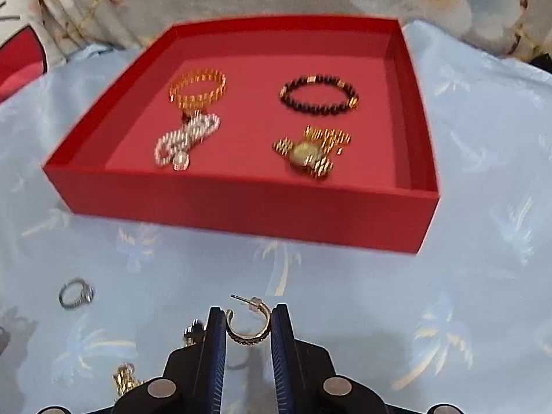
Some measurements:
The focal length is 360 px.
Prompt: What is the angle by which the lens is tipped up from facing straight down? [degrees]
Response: Approx. 47°

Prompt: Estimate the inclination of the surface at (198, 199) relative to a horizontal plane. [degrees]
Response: Approx. 86°

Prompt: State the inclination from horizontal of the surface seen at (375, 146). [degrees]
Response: Approx. 7°

